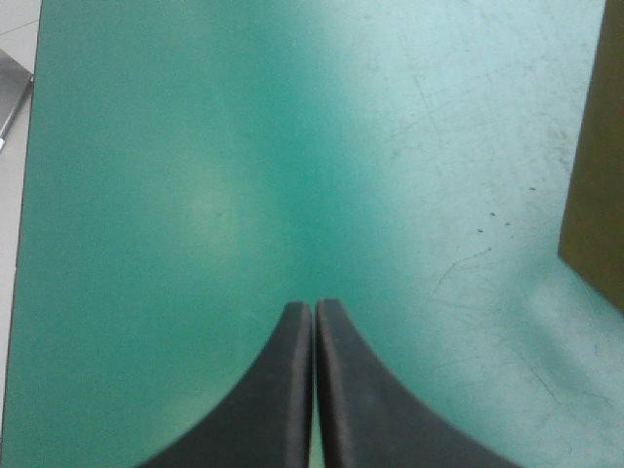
Query: From pixel [31, 300], how far is pixel [146, 209]? In centimetres, please. Number only.
Result: 11.6
Query: please estimate depth for pixel [146, 209]
In centimetres, please. Number only.
Result: 39.4
Query: Quick sanity check: pixel [31, 300] more than 20 centimeters out from the camera? True or false?
Result: True
Query: How do pixel [217, 44] and pixel [350, 272] compare, which is closer to the camera?
Result: pixel [350, 272]
Query: When you look at this picture and think about how far things are from the camera, which would you say is nearer, pixel [271, 371] or pixel [185, 120]?
Result: pixel [271, 371]
Query: What depth does the camera see pixel [562, 433] at? In centimetres, please. Number only.
Result: 26.0
Query: what is distance between pixel [217, 44] and pixel [562, 433]
In centimetres, please. Number only.
Result: 39.5
